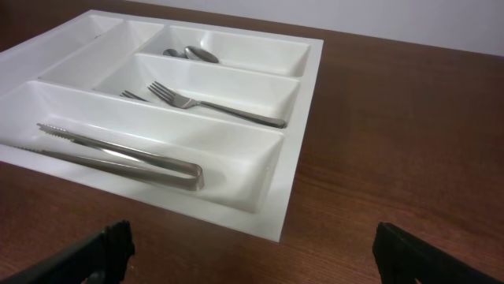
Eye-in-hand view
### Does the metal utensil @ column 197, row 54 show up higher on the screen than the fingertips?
Yep.

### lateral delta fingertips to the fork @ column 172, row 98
The off-center distance of the fork @ column 172, row 98 from the gripper centerline is 0.11 m left.

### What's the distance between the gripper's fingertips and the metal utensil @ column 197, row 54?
The straight-line distance between the gripper tips and the metal utensil @ column 197, row 54 is 0.37 m.

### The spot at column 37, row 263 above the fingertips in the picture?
Nope.

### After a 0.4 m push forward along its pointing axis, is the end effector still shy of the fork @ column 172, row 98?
nope

